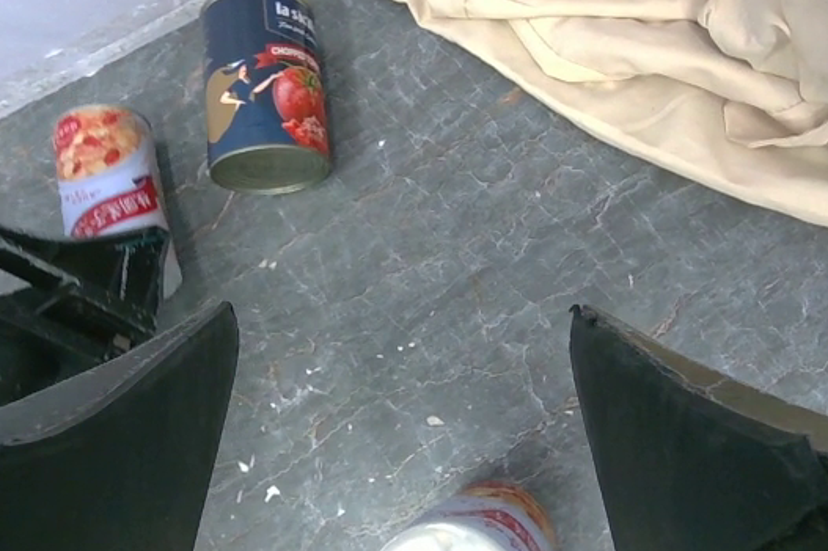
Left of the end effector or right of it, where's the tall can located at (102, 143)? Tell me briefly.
Left for the tall can located at (102, 143).
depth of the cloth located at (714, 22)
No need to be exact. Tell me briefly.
Looks like 300 millimetres.
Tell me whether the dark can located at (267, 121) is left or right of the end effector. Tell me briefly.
Going by the photo, left.
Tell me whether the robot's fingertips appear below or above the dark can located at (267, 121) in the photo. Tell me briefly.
The robot's fingertips appear below the dark can located at (267, 121) in the photo.
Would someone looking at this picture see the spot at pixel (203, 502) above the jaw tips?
No.
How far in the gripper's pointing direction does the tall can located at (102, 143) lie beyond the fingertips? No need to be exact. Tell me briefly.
Something like 220 millimetres.
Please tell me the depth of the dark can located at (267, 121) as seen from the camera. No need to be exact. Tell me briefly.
It's about 346 millimetres away.
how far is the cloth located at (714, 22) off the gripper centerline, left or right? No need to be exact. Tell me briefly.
That's 154 millimetres to the right.
